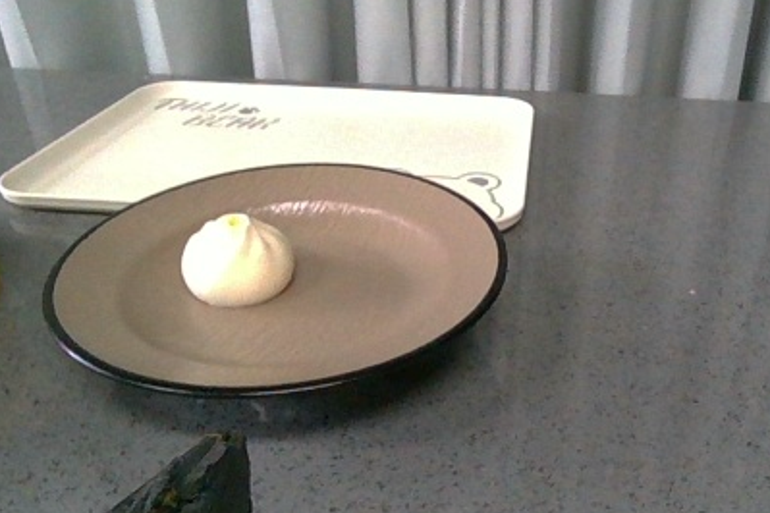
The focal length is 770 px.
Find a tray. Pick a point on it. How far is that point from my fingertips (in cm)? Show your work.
Where the fingertips would meet: at (543, 454), depth ≈ 10.0 cm
Tray: at (170, 135), depth ≈ 65.7 cm
Ahead = object depth − fingertip depth = 65.7 − 10.0 = 55.7 cm
Right of the fingertips ≈ -27.6 cm
Down from the fingertips ≈ -14.7 cm
Straight-line distance = √(ahead² + right² + down²) = √(55.7² + (-27.6)² + (-14.7)²) = 63.9 cm
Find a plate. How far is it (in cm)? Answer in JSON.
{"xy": [398, 261], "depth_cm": 42.8}
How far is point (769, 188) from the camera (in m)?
0.600
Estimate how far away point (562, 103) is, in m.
0.775
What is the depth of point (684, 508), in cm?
31.1
